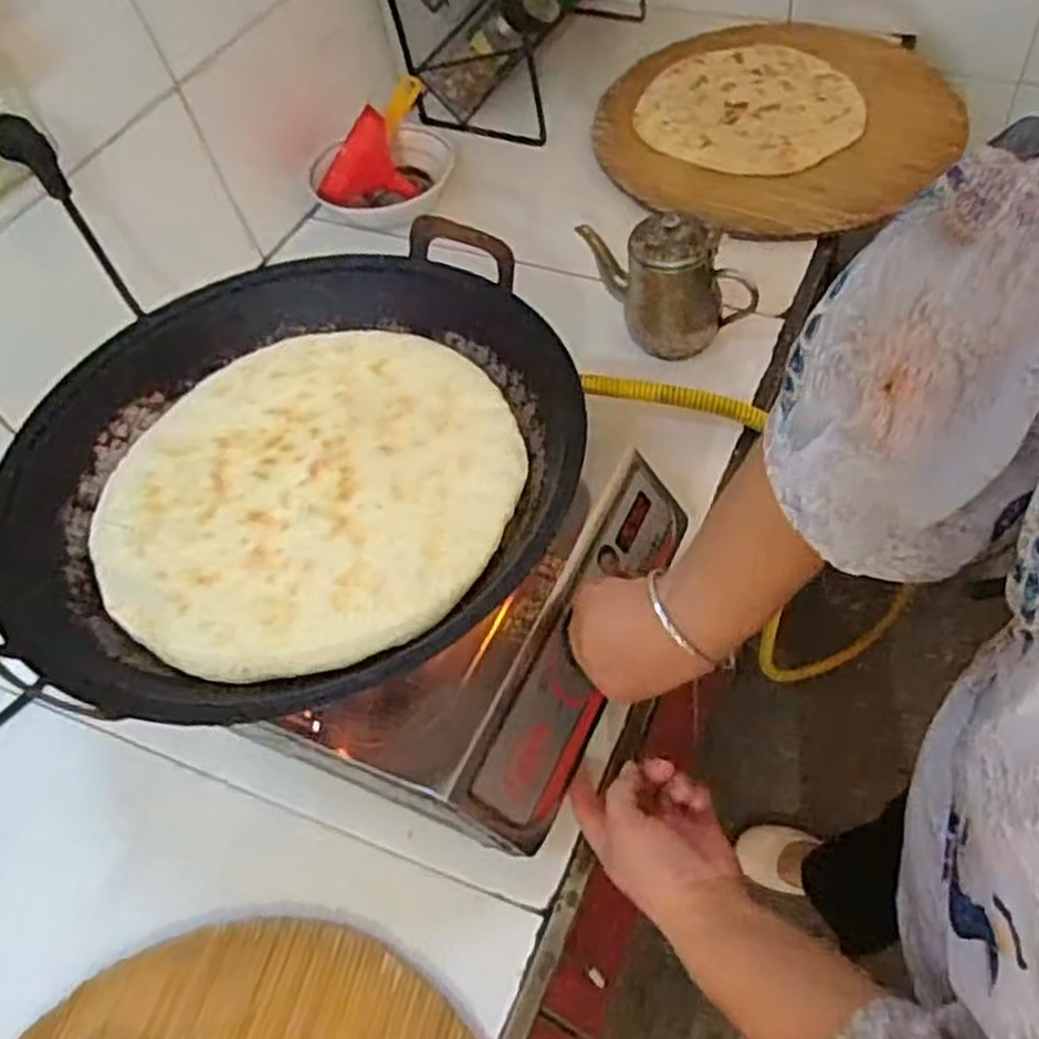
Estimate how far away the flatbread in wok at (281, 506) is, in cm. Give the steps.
Opposite edges: (95, 503), (520, 501)
True size ≈ 28.7 cm
Size in the image = √((520 - 95)² + (503 - 501)²) = 425 px
Focal length ≈ 860 px
Depth = focal length · true size / size in the image = 860 · 28.7 / 425 = 58.1 cm
